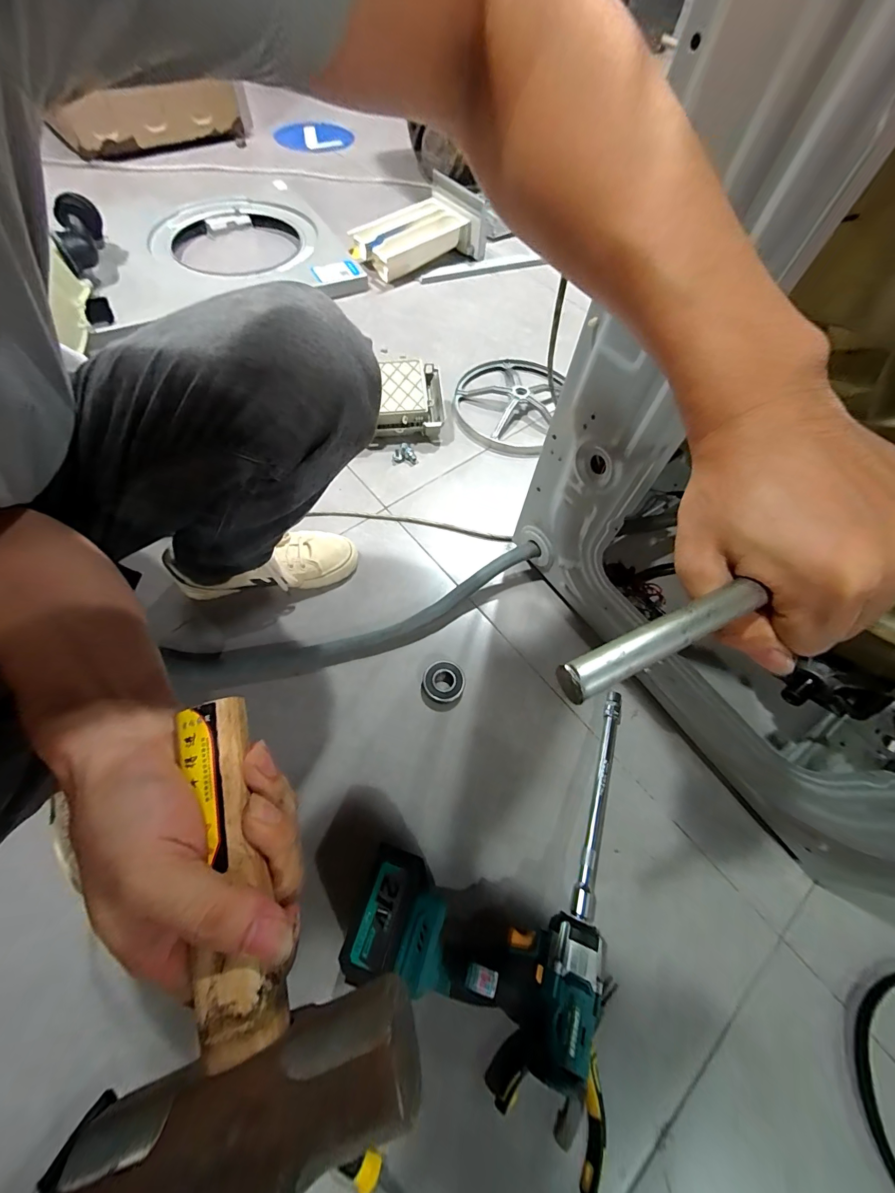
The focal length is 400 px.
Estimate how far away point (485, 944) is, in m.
0.427
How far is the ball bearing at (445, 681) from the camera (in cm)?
57.6
